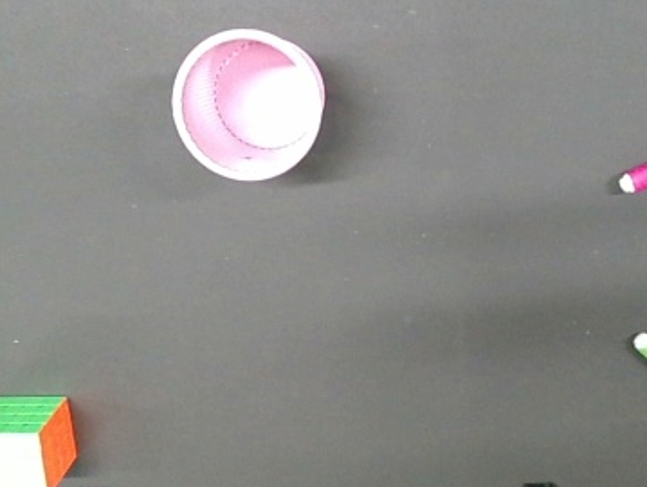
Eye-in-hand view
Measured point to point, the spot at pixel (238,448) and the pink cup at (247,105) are 29.2 cm apart.
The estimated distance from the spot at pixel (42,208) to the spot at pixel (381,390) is 30.7 cm.
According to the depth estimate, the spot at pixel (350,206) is 54.1 cm from the camera.
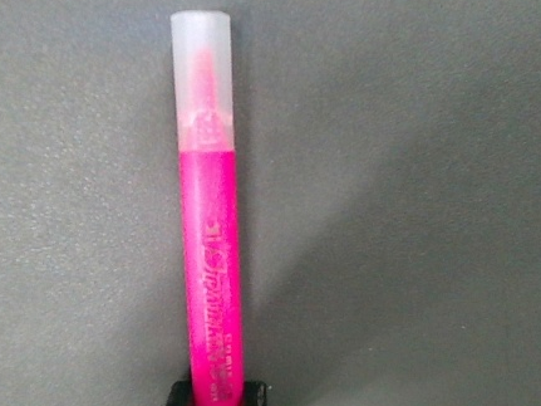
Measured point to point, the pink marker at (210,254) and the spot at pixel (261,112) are 4.5 cm apart.
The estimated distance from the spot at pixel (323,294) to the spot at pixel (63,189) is 8.7 cm.
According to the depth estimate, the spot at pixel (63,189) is 14.4 cm from the camera.
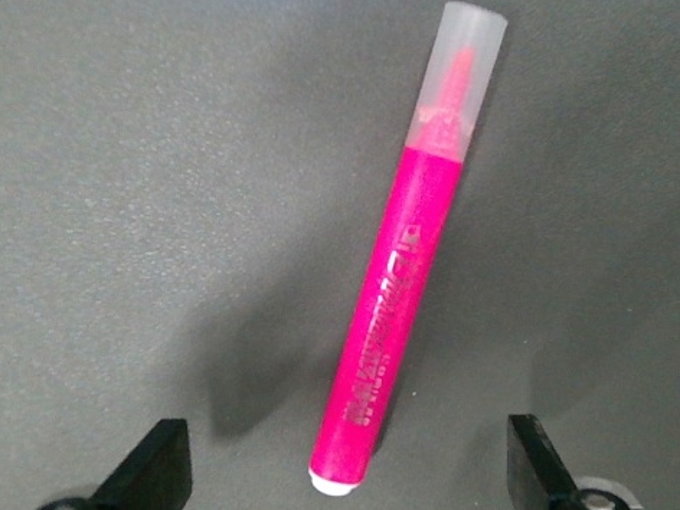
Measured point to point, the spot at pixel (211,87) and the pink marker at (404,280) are 7.1 cm apart.
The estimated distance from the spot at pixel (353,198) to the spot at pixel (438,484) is 9.2 cm.
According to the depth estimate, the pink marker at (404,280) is 14.4 cm from the camera.
